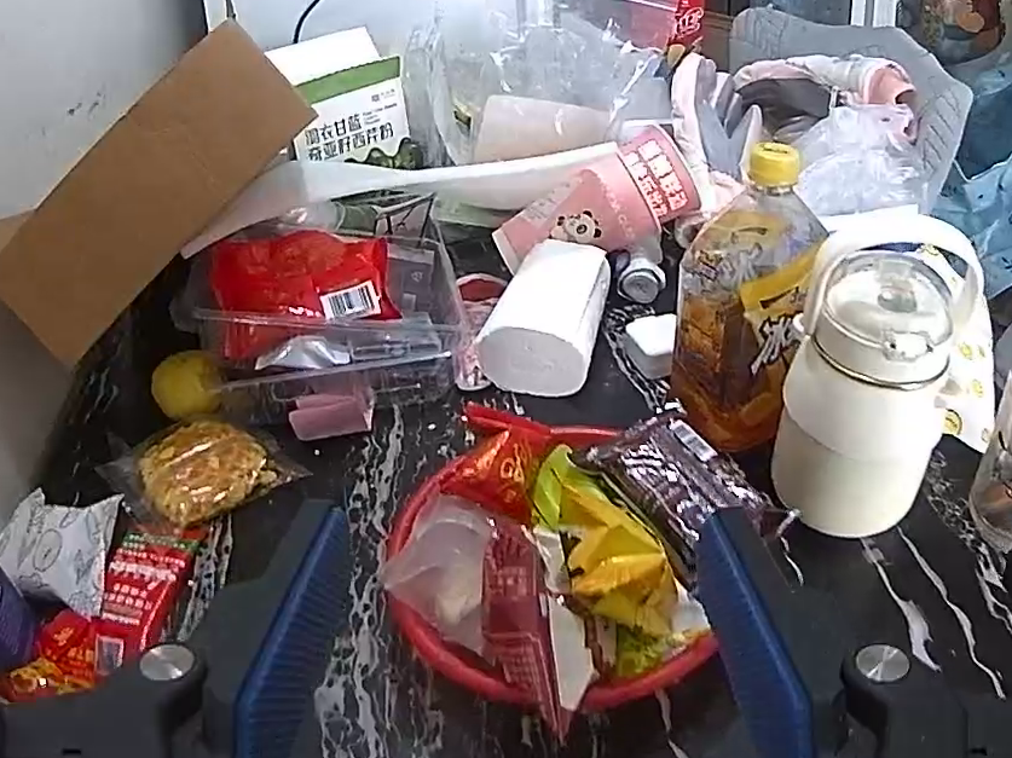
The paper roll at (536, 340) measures 75 mm across.
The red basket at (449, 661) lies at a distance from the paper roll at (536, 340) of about 262 mm.
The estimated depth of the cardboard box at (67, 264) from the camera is 398 mm.
